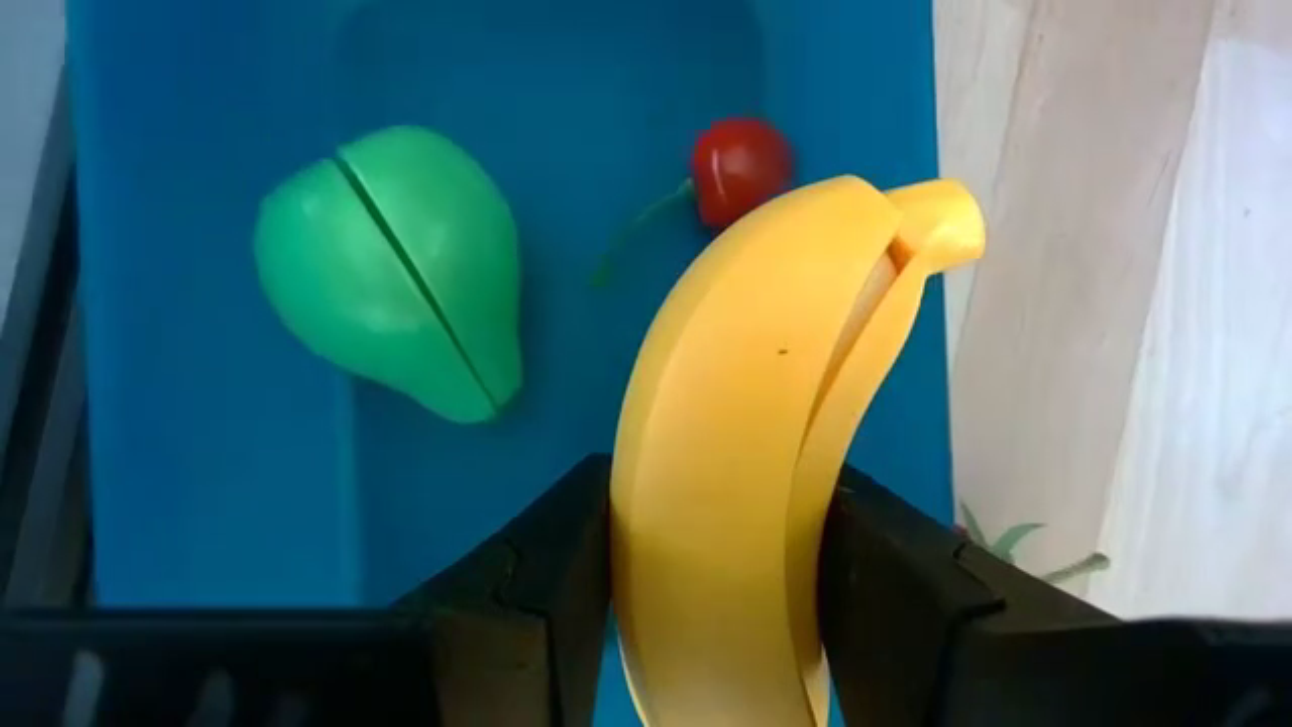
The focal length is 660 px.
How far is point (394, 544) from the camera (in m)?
0.15
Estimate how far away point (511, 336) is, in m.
0.14
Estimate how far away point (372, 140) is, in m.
0.12
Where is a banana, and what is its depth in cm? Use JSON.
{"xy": [758, 425], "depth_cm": 7.2}
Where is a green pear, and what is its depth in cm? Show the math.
Pixel: (384, 273)
Endpoints: (260, 278), (520, 272)
Size in the image = sqrt((520 - 260)^2 + (278 - 272)^2) = 260 px
Actual size: about 4.6 cm
Depth = focal length * actual size / size in the image = 660 * 4.6 / 260 = 11.7 cm
